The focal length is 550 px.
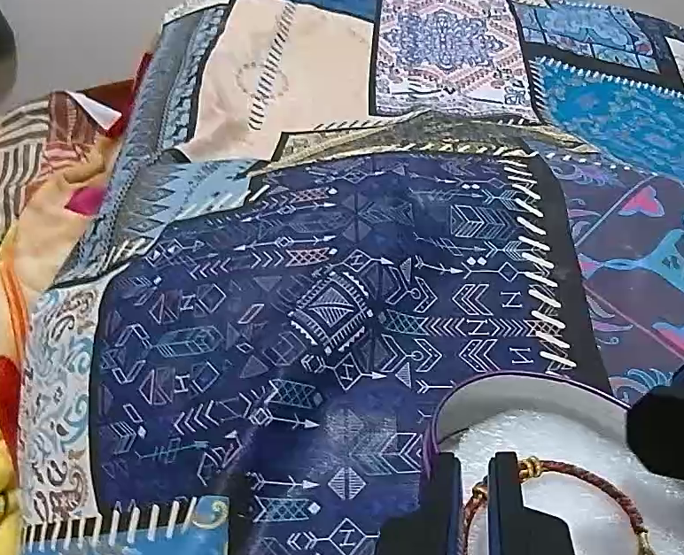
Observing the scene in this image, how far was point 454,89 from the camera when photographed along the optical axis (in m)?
0.523

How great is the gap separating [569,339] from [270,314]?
0.390 ft

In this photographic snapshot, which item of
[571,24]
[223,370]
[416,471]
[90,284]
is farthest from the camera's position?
[571,24]

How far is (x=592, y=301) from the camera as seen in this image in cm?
21.5

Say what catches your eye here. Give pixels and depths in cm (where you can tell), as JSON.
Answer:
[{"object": "red braided bracelet", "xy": [568, 515]}, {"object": "bed", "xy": [338, 293], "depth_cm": 20.7}]

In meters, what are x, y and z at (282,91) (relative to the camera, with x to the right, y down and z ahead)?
(-0.064, -0.176, 0.500)

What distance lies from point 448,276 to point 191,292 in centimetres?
10.8

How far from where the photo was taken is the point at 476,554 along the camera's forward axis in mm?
122

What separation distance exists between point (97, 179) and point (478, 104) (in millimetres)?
389

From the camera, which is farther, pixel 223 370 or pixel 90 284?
pixel 90 284

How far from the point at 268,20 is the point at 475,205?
414 mm

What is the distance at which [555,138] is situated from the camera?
37.7cm

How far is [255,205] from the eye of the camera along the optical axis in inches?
10.18

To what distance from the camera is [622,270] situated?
0.728 ft

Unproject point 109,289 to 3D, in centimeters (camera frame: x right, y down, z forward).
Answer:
(-11.1, 0.3, 24.0)

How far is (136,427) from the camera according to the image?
193 mm

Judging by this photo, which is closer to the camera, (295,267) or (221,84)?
(295,267)

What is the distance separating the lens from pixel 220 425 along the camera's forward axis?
18.0 centimetres
